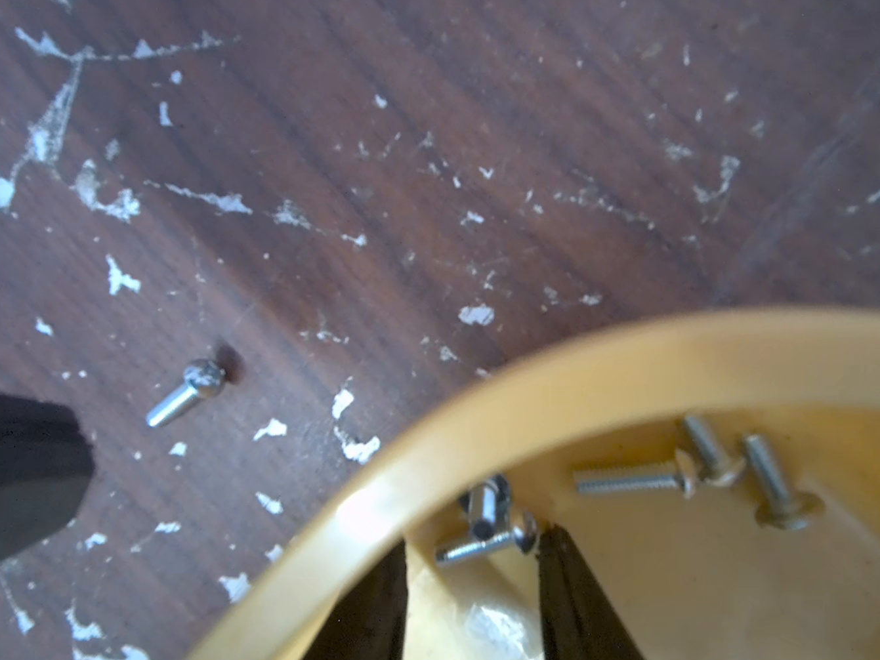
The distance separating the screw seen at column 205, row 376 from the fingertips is 76 mm.
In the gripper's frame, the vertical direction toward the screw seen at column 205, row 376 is up.
